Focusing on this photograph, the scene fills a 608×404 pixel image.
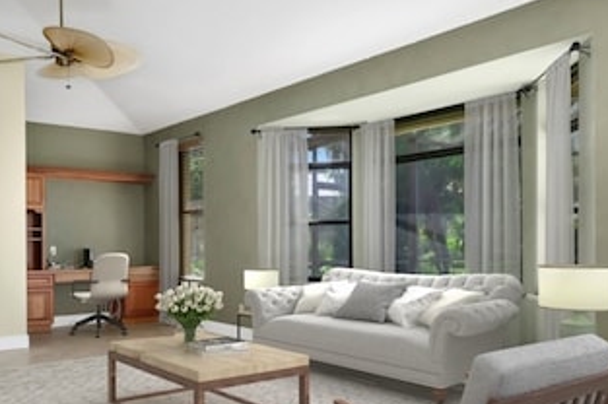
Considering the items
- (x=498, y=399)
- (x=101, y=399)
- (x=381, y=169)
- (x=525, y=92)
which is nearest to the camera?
(x=498, y=399)

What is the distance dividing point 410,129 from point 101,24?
11.2ft

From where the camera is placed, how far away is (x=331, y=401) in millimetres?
4223

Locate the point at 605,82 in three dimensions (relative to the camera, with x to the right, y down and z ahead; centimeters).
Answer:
(198, -76, 419)

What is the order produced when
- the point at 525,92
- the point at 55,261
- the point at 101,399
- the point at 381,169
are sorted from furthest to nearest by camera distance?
the point at 55,261
the point at 381,169
the point at 525,92
the point at 101,399

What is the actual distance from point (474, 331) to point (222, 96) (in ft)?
14.6

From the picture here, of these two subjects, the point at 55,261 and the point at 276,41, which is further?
the point at 55,261

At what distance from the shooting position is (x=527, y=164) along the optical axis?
18.0 ft

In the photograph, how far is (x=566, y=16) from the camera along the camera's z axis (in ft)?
14.4

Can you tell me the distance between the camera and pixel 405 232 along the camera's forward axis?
6543mm

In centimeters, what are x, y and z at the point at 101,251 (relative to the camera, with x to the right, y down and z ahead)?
(-310, 77, 878)

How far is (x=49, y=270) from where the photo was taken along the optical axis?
7503 millimetres

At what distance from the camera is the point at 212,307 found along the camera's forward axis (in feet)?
12.9

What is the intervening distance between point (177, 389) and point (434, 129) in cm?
380

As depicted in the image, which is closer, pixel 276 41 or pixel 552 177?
pixel 552 177

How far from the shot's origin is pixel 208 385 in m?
3.23

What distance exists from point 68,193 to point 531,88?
6248 millimetres

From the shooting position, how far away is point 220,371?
3.28 m

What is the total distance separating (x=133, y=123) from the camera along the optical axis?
29.4 ft

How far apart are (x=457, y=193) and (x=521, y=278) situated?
112cm

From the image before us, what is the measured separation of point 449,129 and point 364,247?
1525mm

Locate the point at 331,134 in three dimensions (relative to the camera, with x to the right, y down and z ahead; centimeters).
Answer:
(30, -76, 713)

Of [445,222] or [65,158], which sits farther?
[65,158]
